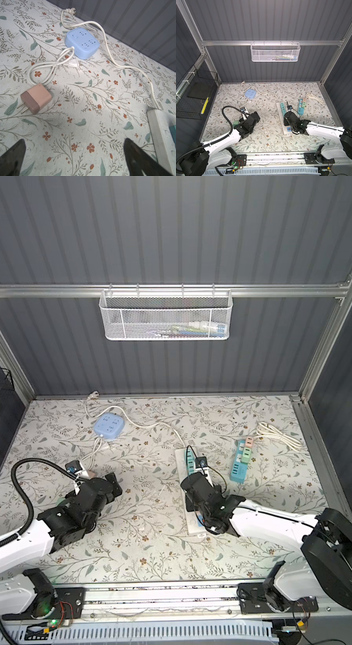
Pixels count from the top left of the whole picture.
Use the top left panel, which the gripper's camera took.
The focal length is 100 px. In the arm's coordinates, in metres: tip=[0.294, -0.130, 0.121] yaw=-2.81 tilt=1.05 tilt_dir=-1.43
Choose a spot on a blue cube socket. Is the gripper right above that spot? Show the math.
Blue cube socket: at (82, 43)
Spot straight below the gripper: (54, 149)
Error right in the picture ≈ 0.054 m
Error up in the picture ≈ 0.264 m
Picture right, in the arm's axes = (cos(yaw), sin(yaw)) = (cos(-2.81), sin(-2.81)) = (-0.946, -0.326)
Picture up, in the arm's axes = (-sin(yaw), cos(yaw)) = (0.326, -0.946)
Move = error right * picture right + error up * picture up = 0.054 * (-0.946, -0.326) + 0.264 * (0.326, -0.946) = (0.035, -0.267) m
Goal = tip + move = (0.294, -0.130) + (0.035, -0.267) = (0.329, -0.397) m
Length of the move = sqrt(0.035^2 + (-0.267)^2) = 0.269 m
Lined up (within 0.02 m)? 0.269 >= 0.02, so no
